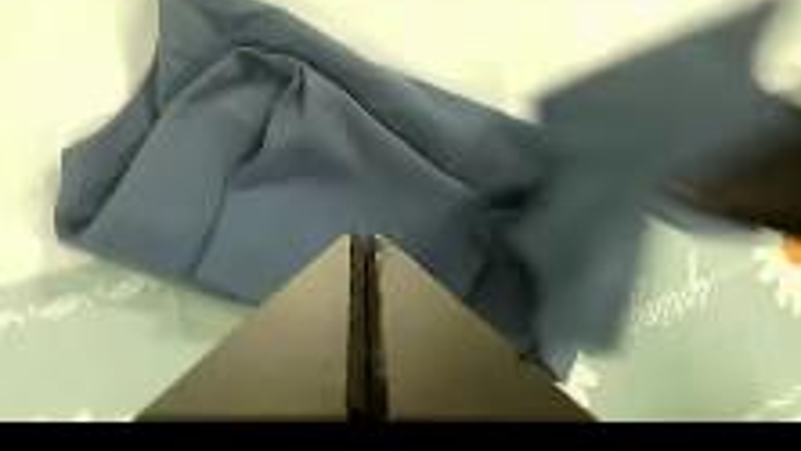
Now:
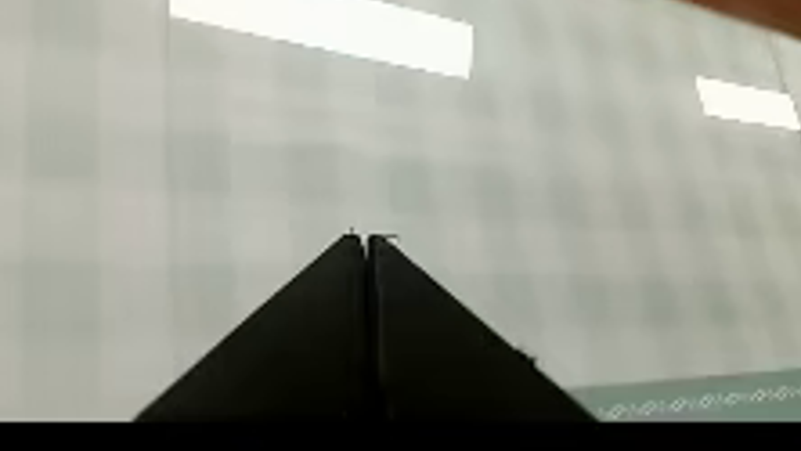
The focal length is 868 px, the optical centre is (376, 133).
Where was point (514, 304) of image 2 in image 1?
[479, 93]
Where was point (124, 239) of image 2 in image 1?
[81, 108]
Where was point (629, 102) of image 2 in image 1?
out of view
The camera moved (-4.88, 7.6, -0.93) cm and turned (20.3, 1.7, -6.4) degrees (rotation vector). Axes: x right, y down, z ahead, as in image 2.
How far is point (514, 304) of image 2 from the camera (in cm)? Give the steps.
In image 1: (479, 93)
Lens distortion: small
Without the rotation = (479, 93) rotated by (-20.3, -1.7, 6.4) degrees = (443, 420)
Disparity in y = 420 − 304 = 116 px
Pixels from centre = 420 − 133 = 287 px
Depth = (focal length × move down − pixels from centre × move ahead) / disparity = (868 × 7.6 − 287 × (-0.93)) / 116 = (6596.8 − (-266.91)) / 116 = 6863.71 / 116 = 59.2 cm
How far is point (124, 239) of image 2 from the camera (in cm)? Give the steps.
In image 1: (81, 108)
Lens distortion: small
Without the rotation = (81, 108) rotated by (-20.3, -1.7, 6.4) degrees = (24, 389)
Disparity in y = 389 − 239 = 150 px
Pixels from centre = 389 − 133 = 256 px
Depth = (focal length × move down − pixels from centre × move ahead) / disparity = (868 × 7.6 − 256 × (-0.93)) / 150 = (6596.8 − (-238.08)) / 150 = 6834.88 / 150 = 45.6 cm
